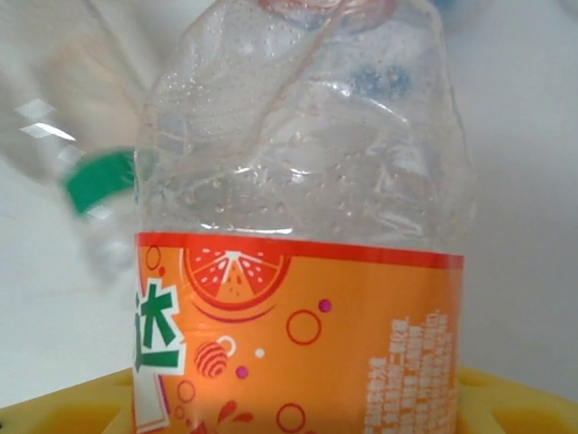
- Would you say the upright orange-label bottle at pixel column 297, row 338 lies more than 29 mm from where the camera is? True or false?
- true
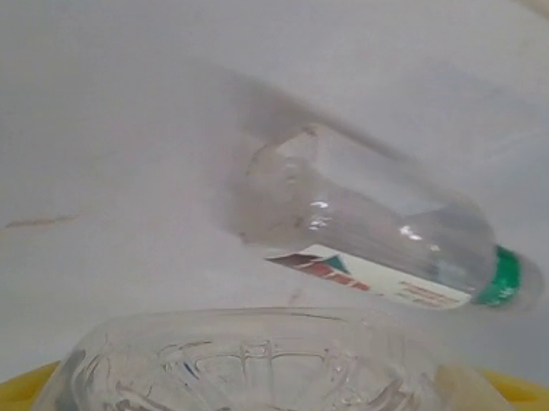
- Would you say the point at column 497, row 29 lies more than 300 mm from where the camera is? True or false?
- true
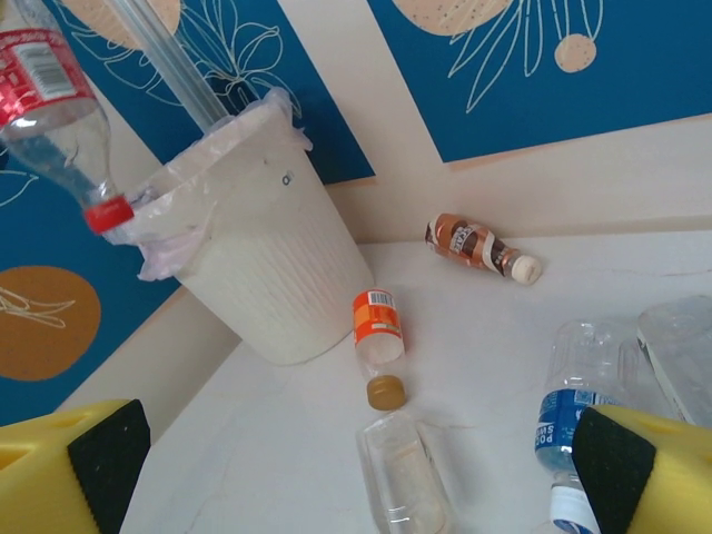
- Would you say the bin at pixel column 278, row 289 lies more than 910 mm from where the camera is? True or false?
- false
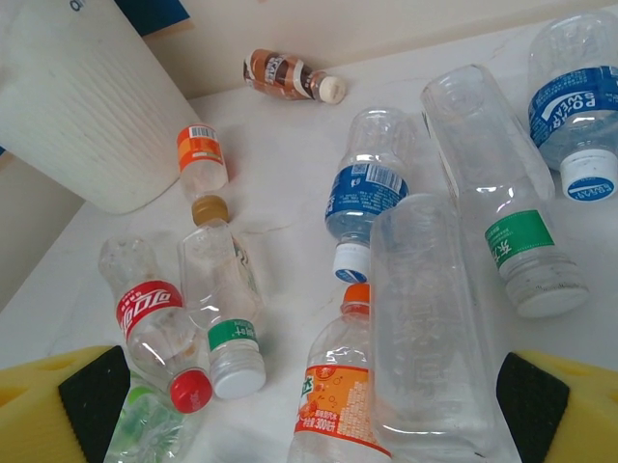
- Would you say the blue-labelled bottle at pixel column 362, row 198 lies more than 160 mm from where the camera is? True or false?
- true
